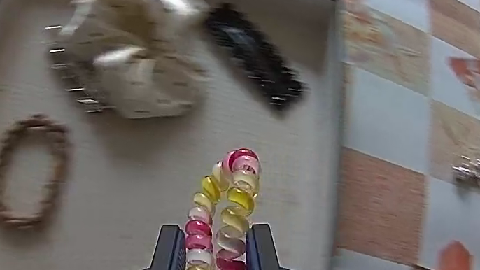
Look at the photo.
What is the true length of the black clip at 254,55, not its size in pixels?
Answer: 8.1 cm
